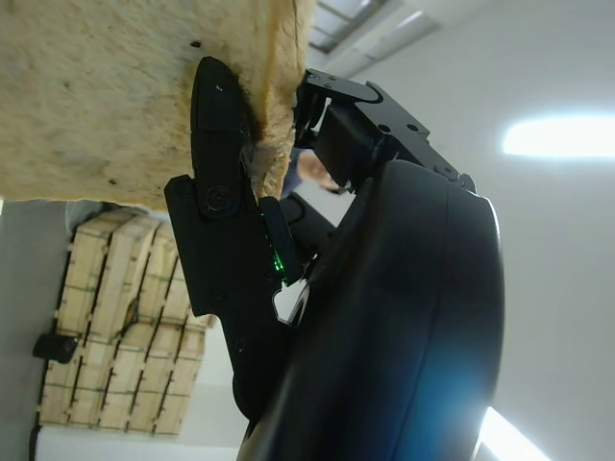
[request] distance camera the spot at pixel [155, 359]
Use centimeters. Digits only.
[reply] 298.1
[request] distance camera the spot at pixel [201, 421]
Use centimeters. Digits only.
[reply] 331.7
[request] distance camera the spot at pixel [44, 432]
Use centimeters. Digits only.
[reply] 277.7
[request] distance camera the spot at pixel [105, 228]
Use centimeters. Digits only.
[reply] 264.8
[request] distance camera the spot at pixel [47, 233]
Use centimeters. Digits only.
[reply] 215.0
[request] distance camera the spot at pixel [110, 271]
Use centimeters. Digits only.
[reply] 264.8
